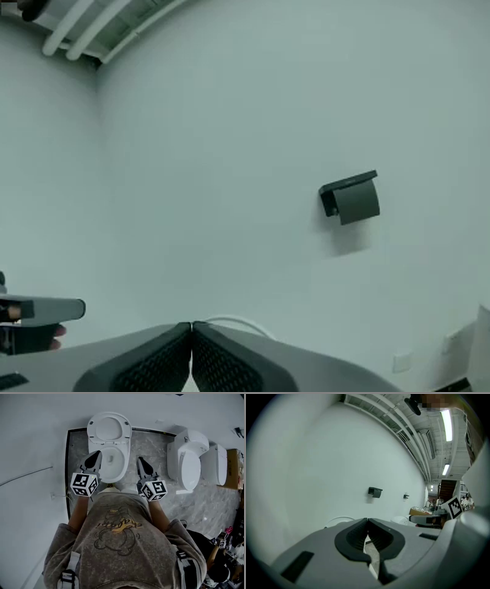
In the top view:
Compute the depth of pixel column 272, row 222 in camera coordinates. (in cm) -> 73.0 cm, roughly.
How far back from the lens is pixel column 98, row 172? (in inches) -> Pixel column 98, row 172 sits about 37.5 in away.
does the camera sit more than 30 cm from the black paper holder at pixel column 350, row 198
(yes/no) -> yes
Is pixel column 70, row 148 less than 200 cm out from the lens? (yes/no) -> yes
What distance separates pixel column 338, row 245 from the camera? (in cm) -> Approximately 66.3 cm.
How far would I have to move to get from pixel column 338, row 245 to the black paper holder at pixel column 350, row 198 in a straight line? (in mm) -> That's roughly 193 mm.
